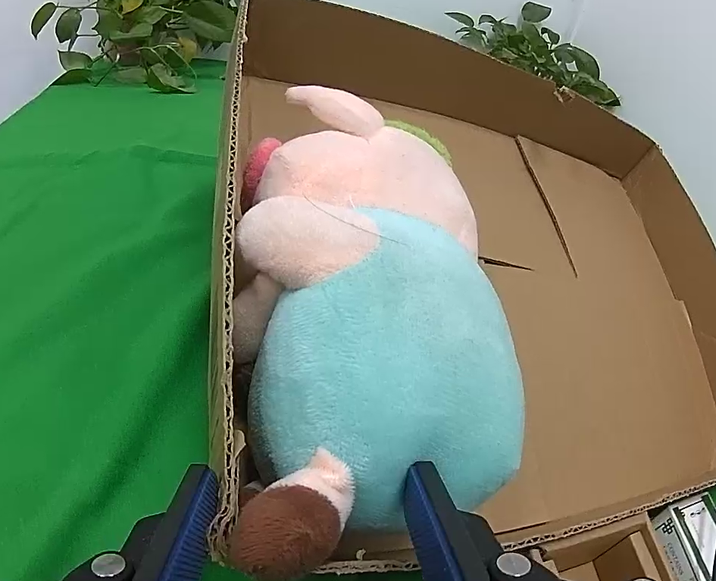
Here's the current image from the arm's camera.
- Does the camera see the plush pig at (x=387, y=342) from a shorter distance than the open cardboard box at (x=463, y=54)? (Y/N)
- Y
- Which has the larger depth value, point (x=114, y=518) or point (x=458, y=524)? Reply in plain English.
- Probably point (x=114, y=518).
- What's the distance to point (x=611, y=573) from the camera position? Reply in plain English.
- The depth is 0.166 metres.
